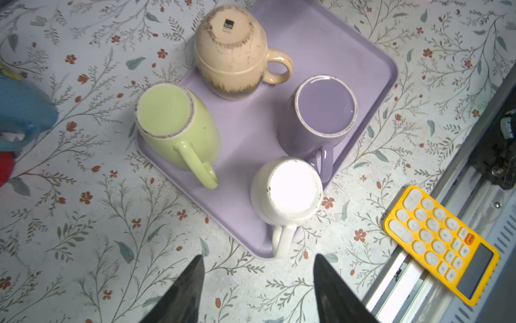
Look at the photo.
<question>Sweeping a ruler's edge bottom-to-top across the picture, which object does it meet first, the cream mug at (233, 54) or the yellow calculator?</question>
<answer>the yellow calculator</answer>
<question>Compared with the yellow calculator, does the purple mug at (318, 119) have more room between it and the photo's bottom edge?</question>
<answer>yes</answer>
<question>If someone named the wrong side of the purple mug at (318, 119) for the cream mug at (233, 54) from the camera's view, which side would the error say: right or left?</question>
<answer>right</answer>
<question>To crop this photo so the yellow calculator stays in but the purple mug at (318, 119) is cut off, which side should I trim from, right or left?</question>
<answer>left</answer>
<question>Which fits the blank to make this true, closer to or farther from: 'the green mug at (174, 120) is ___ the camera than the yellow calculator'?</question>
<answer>closer to</answer>
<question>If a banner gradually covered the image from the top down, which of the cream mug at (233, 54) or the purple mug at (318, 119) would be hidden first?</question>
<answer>the cream mug</answer>
